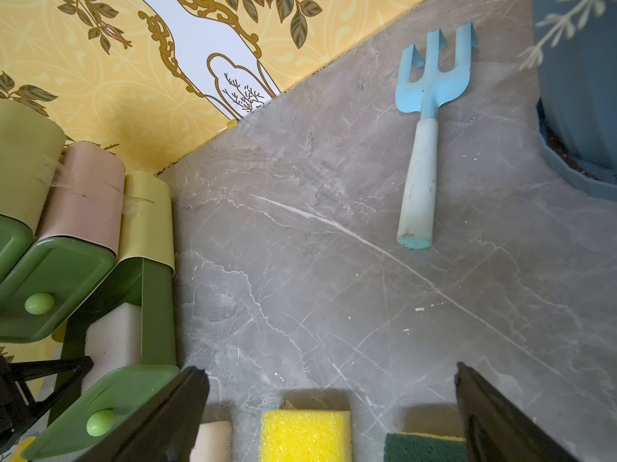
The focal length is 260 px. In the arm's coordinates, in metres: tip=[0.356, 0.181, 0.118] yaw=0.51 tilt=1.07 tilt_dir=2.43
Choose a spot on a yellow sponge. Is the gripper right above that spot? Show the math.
Yellow sponge: pixel (300, 435)
Going straight down, the gripper lands at: (412, 384)
Offset right in the picture ≈ -0.080 m
Offset up in the picture ≈ -0.031 m
Picture right, in the arm's axes = (cos(yaw), sin(yaw)) = (cos(0.51), sin(0.51)) = (0.873, 0.488)
Picture up, in the arm's axes = (-sin(yaw), cos(yaw)) = (-0.488, 0.873)
Move = offset right × picture right + offset up × picture up = -0.080 × (0.873, 0.488) + (-0.031) × (-0.488, 0.873) = (-0.055, -0.066) m
Target = tip + move = (0.356, 0.181) + (-0.055, -0.066) = (0.301, 0.115) m
Distance to move = √((-0.055)² + (-0.066)²) = 0.086 m
Lined up (within 0.02 m)? 0.086 ≥ 0.02, so no
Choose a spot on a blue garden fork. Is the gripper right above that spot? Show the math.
Blue garden fork: pixel (439, 87)
Going straight down, the gripper lands at: (412, 384)
Offset right in the picture ≈ 0.066 m
Offset up in the picture ≈ 0.213 m
Picture right, in the arm's axes = (cos(yaw), sin(yaw)) = (cos(0.51), sin(0.51)) = (0.873, 0.488)
Picture up, in the arm's axes = (-sin(yaw), cos(yaw)) = (-0.488, 0.873)
Move = offset right × picture right + offset up × picture up = 0.066 × (0.873, 0.488) + 0.213 × (-0.488, 0.873) = (-0.046, 0.218) m
Target = tip + move = (0.356, 0.181) + (-0.046, 0.218) = (0.310, 0.399) m
Distance to move = √((-0.046)² + 0.218²) = 0.223 m
Lined up (within 0.02 m)? 0.223 ≥ 0.02, so no
